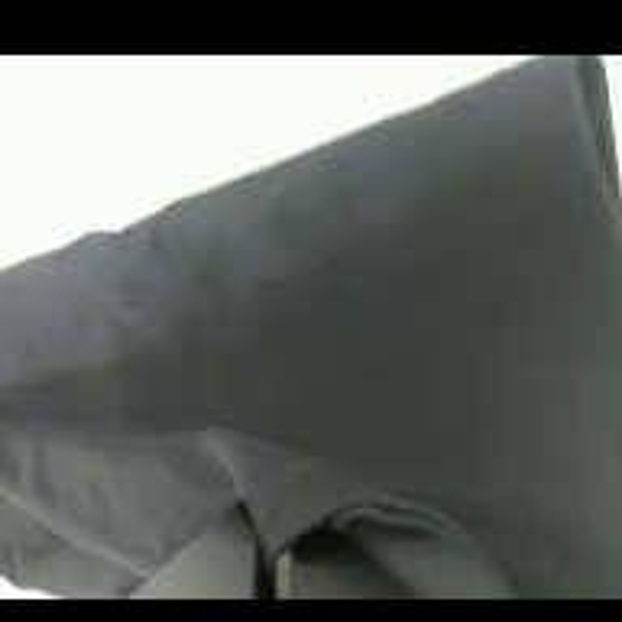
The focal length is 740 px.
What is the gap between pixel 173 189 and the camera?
0.901ft

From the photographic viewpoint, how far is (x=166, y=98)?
0.268 metres

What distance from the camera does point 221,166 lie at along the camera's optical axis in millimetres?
257

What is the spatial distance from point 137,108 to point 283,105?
72 millimetres

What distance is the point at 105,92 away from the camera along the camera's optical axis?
11.36 inches

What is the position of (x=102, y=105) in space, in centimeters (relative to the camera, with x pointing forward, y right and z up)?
(29.1, -8.1, 8.0)

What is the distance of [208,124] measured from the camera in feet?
0.844

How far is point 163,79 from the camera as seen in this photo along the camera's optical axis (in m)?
0.267

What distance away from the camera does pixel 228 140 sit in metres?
0.253

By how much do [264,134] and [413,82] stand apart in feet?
0.183

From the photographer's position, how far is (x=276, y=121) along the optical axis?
238mm

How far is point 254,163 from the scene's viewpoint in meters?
0.248

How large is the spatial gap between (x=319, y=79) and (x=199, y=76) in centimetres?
5.2

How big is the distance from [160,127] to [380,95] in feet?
0.313

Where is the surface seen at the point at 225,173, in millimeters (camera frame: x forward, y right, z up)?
(257, -29, 47)

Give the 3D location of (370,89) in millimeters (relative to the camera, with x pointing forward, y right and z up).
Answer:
(215, 16, 62)
